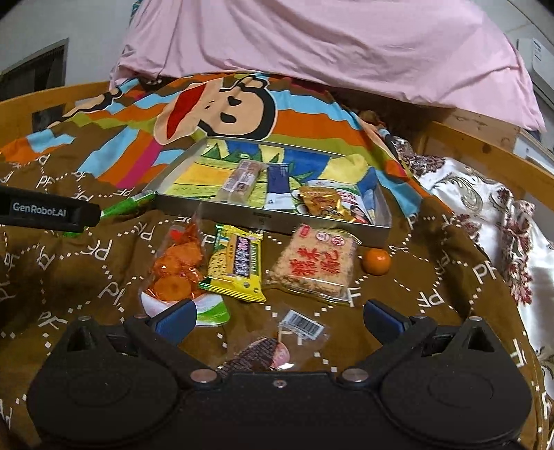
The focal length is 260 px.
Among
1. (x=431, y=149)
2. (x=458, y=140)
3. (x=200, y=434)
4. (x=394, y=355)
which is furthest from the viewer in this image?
(x=431, y=149)

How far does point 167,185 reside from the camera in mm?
401

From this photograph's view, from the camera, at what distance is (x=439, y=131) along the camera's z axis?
0.611m

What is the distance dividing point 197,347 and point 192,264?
0.283 feet

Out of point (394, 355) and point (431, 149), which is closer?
point (394, 355)

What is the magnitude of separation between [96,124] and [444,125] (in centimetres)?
93.8

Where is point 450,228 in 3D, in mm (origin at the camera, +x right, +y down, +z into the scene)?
(222, -13, 285)

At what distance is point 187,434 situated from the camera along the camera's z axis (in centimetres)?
3.6

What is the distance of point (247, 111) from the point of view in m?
0.603

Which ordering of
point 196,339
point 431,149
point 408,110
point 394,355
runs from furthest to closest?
point 408,110, point 431,149, point 196,339, point 394,355

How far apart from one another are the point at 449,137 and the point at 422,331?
2.343 feet

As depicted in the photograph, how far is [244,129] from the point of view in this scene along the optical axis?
0.579m

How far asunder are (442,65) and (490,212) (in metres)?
0.524

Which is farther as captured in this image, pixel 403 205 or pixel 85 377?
pixel 403 205

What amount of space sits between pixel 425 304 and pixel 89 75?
163.9cm

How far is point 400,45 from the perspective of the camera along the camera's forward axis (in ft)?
1.765

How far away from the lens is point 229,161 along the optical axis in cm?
50.2

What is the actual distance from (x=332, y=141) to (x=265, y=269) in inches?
16.62

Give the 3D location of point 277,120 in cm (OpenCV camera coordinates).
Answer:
(-0.6, -29.8, 60.3)

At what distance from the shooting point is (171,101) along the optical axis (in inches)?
21.02

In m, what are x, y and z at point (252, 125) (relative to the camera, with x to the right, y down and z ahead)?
(-0.068, -0.279, 0.589)

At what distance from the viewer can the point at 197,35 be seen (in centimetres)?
70.6
